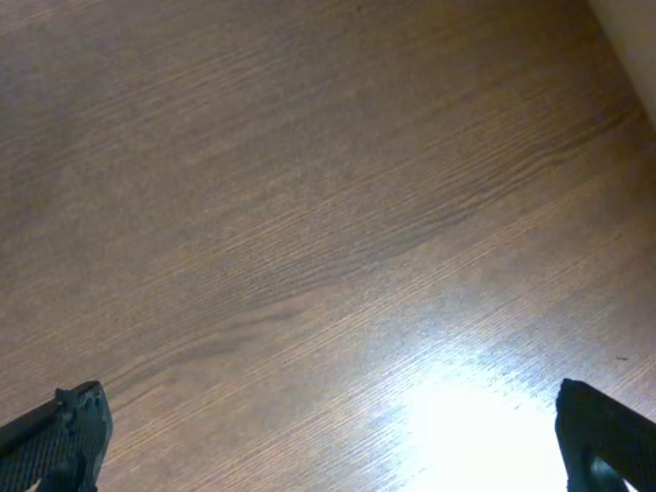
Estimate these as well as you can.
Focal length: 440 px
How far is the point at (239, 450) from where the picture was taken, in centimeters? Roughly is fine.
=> ~31 centimeters.
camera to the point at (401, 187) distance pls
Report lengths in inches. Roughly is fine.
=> ~14 inches.
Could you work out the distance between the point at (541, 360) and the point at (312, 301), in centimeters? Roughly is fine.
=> ~20 centimeters.
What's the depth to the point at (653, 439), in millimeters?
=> ~66 millimeters.
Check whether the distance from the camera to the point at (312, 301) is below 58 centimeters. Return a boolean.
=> True
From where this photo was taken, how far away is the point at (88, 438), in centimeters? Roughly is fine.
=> ~9 centimeters.
